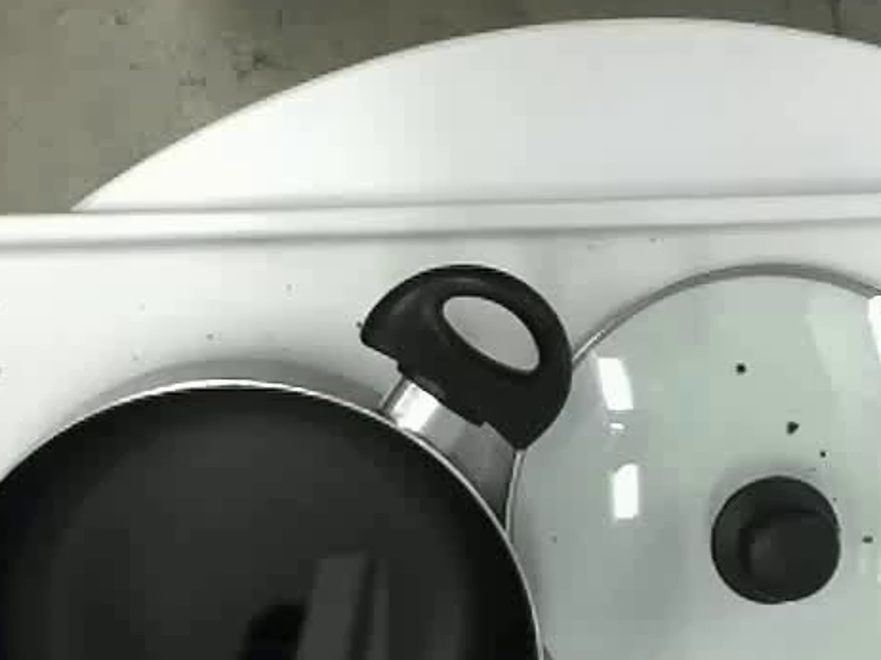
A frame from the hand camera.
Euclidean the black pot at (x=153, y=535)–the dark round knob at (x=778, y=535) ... 30 cm
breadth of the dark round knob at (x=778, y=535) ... 6 cm
